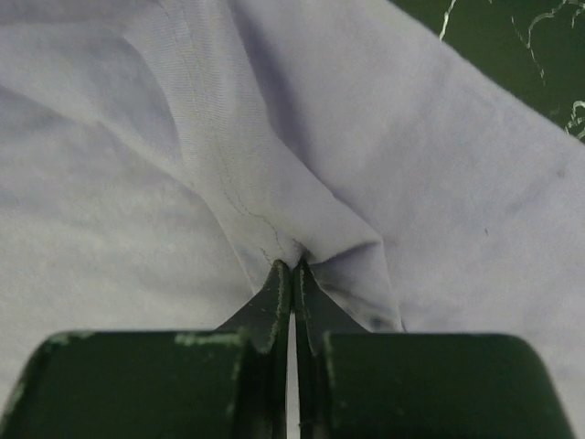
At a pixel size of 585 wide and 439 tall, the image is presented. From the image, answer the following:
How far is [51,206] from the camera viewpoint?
5.86 inches

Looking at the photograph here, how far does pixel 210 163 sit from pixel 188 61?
0.125 ft

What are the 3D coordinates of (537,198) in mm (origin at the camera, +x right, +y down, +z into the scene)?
(105, -11, 155)

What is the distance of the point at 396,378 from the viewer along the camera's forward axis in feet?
0.10

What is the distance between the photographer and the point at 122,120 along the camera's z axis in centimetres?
14.1

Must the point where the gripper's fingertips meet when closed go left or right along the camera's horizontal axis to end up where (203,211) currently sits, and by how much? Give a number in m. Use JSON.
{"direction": "left", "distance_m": 0.037}

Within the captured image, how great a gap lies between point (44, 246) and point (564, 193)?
0.23 m

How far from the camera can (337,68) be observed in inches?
5.81

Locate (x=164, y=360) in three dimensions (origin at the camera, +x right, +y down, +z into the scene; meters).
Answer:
(-0.012, 0.013, 0.033)

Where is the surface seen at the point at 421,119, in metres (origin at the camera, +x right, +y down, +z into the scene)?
(0.052, -0.043, 0.148)

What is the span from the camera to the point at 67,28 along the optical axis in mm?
139

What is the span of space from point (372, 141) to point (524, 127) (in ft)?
0.22

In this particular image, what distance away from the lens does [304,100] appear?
14.8cm

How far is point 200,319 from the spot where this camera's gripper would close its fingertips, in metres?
0.04

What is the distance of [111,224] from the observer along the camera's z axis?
0.15m

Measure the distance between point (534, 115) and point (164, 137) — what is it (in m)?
0.16

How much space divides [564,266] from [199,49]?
0.18 metres

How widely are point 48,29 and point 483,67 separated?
18.0 cm

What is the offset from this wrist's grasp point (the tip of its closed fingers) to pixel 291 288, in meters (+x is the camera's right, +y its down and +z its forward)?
(0.000, 0.002, -0.033)

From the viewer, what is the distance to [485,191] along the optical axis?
0.500 feet

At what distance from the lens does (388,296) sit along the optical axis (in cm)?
14.8

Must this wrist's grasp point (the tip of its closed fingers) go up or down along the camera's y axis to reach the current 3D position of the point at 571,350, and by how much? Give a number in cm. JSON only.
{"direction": "down", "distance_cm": 3.8}
